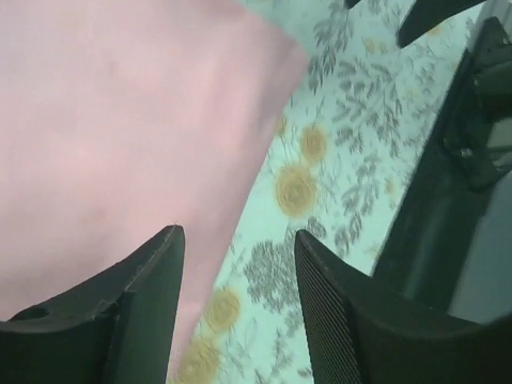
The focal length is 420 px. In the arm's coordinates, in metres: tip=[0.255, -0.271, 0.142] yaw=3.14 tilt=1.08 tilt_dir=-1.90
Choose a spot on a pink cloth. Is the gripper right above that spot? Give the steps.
Pink cloth: pixel (96, 96)
Going straight down, the gripper lands at: (132, 234)
Error right in the image ≈ -0.027 m
Error up in the image ≈ 0.078 m
Image right, in the arm's axes = (cos(yaw), sin(yaw)) = (cos(3.14), sin(3.14)) = (-1.000, 0.002)
Image up, in the arm's axes = (-sin(yaw), cos(yaw)) = (-0.002, -1.000)
Move = error right × image right + error up × image up = -0.027 × (-1.000, 0.002) + 0.078 × (-0.002, -1.000) = (0.027, -0.078) m
New position = tip + move = (0.255, -0.271) + (0.027, -0.078) = (0.282, -0.349) m
Length of the move = √(0.027² + (-0.078)²) = 0.083 m
Lined up (within 0.02 m)? 0.083 ≥ 0.02, so no
